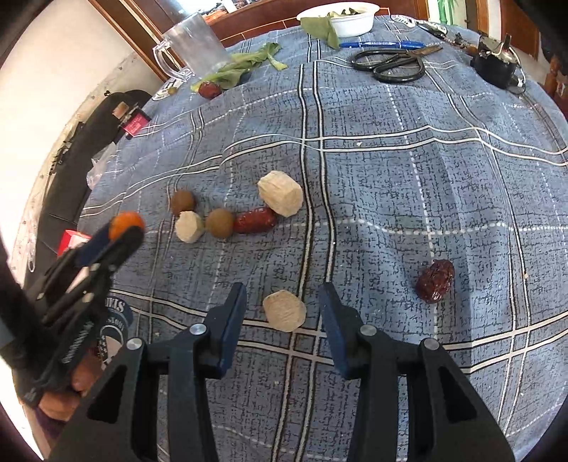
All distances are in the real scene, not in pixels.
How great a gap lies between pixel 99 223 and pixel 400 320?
0.427m

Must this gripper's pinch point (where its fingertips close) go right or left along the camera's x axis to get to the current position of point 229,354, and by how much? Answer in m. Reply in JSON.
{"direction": "left", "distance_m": 0.021}

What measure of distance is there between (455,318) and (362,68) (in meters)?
0.258

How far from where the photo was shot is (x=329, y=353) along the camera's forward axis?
0.338 feet

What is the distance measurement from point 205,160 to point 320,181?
0.435 feet

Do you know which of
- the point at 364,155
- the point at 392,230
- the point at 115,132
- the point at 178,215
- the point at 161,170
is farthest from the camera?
the point at 115,132

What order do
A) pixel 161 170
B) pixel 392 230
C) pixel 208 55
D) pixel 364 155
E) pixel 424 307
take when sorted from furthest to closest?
pixel 208 55 → pixel 161 170 → pixel 364 155 → pixel 392 230 → pixel 424 307

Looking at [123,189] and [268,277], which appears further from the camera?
[123,189]

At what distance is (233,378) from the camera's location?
116mm

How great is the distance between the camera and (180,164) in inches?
8.91

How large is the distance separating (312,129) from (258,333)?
163mm

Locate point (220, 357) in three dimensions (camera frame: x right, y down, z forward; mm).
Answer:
(-21, 42, 64)

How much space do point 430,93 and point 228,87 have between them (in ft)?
0.874

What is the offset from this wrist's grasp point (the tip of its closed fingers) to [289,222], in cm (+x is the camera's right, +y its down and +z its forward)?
(0.4, -4.4, 1.8)

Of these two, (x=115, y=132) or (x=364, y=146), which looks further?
(x=115, y=132)

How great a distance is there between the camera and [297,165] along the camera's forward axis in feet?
0.501

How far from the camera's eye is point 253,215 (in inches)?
5.72

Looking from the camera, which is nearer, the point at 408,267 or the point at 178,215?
the point at 408,267

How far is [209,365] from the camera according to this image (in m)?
0.060

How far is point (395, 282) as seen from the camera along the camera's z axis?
0.341 feet

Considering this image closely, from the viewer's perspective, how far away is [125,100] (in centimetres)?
82.0

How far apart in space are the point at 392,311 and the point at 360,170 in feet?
0.316

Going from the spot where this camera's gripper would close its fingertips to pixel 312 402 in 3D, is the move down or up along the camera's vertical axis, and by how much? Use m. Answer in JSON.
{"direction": "down", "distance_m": 0.059}

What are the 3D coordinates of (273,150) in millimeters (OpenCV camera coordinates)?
(-6, -67, 166)

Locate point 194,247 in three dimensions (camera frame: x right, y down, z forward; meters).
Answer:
(-0.071, 0.011, 0.169)

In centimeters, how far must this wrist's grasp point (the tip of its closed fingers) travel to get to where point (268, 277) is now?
1.5

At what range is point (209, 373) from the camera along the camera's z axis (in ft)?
0.198
